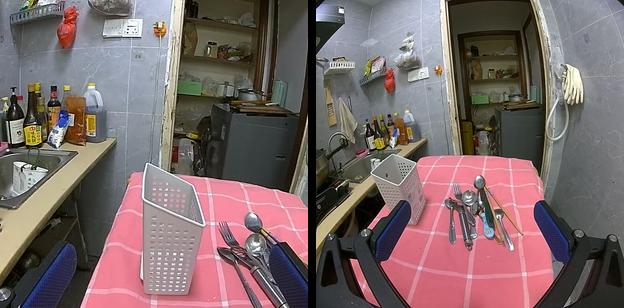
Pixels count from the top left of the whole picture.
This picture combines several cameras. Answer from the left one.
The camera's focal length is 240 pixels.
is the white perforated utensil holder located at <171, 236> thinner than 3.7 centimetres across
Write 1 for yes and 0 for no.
0
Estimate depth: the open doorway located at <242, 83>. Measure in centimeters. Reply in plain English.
I'd estimate 202.6 centimetres.
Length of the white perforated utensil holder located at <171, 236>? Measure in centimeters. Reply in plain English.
It's 18.4 centimetres long.
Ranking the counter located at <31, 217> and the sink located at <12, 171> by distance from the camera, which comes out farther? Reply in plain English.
The sink.
